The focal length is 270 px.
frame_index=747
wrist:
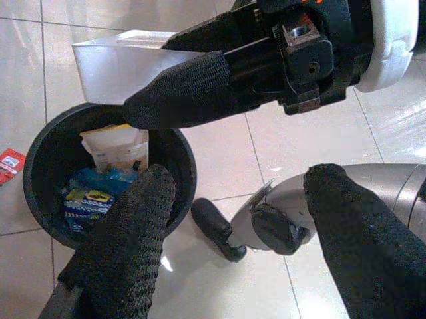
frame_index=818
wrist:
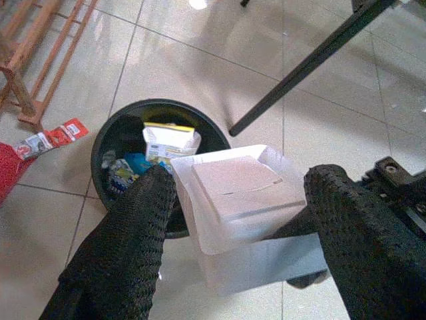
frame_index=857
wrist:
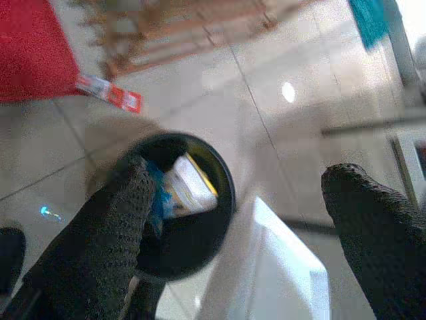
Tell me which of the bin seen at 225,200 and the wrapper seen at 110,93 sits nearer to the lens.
bin
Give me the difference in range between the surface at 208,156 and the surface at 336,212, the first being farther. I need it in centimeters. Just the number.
43.8
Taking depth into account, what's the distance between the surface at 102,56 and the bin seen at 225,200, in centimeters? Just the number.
44.1
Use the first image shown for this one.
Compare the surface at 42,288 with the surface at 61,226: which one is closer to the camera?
surface at 61,226
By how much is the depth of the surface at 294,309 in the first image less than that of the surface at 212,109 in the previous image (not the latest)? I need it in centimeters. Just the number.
13.5
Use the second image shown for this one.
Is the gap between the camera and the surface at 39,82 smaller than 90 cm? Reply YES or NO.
YES
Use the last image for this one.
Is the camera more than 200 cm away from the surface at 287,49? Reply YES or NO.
NO
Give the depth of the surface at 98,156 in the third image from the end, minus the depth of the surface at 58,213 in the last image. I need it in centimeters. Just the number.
-7.9
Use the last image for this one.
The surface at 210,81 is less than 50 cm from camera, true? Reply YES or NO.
NO
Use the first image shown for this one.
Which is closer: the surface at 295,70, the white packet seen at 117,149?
surface at 295,70
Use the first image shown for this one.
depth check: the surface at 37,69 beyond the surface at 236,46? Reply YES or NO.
YES
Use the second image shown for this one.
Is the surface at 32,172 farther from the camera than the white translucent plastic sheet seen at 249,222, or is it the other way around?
surface at 32,172
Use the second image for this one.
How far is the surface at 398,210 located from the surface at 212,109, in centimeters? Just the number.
71.2
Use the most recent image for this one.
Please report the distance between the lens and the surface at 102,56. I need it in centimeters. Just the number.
63.2
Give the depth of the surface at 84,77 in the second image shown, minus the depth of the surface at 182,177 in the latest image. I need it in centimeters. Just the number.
15.7
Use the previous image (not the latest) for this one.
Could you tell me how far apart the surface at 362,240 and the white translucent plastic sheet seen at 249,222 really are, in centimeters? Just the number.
11.6
